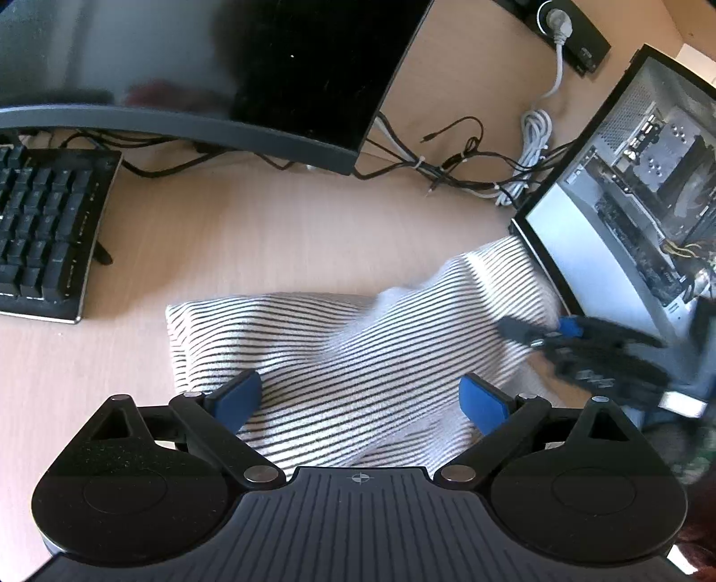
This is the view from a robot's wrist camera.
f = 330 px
Operator: Roughly how far is the point at (584, 113) from the point at (378, 511) in the actual scene?
Robot: About 64.5 cm, straight-line.
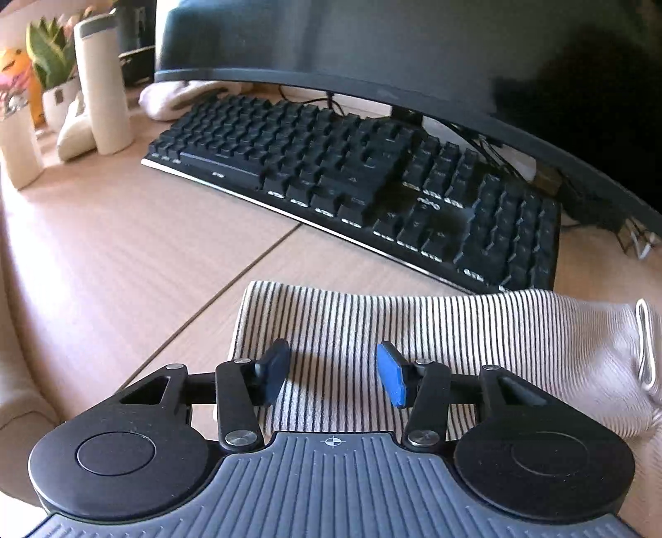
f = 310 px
Operator: Roughly how far is the point at (105, 426) from the point at (222, 317) in the actual scene?
Robot: About 12.3 cm, straight-line.
